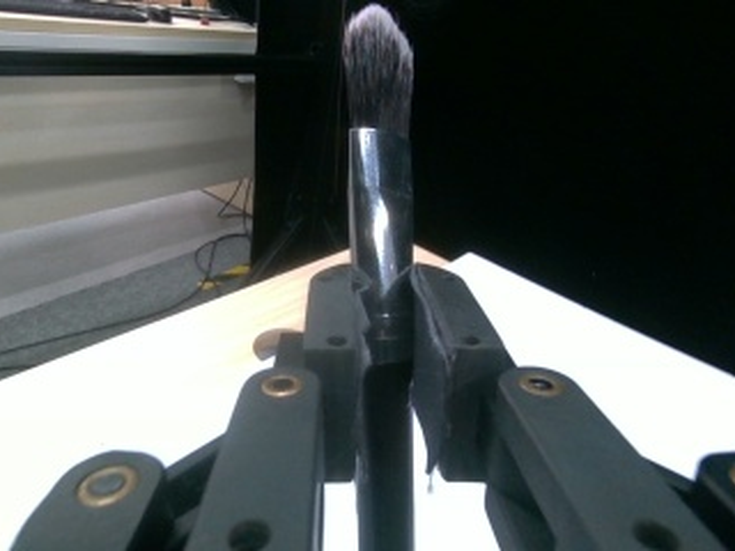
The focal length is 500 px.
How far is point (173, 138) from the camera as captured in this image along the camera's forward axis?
142.0 centimetres

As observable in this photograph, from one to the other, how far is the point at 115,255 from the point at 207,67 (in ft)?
2.876

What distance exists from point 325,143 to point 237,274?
617 millimetres

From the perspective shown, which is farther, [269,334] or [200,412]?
[269,334]

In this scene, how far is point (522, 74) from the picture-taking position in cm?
93.7

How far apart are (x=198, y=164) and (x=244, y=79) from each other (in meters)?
0.299

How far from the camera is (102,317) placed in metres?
1.388

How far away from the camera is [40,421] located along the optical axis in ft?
0.929

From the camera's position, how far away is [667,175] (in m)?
0.819

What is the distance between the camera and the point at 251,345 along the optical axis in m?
0.378

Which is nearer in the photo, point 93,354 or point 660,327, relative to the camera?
point 93,354

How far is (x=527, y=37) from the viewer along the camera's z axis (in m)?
0.914

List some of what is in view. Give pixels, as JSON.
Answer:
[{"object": "brush", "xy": [380, 207]}]

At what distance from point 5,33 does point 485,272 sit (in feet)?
3.489

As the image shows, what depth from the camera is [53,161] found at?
3.876 ft

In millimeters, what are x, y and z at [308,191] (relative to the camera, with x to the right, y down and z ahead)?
(-165, -232, 1376)

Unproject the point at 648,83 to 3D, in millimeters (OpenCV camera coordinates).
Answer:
(437, -299, 802)

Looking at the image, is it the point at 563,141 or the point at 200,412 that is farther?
the point at 563,141
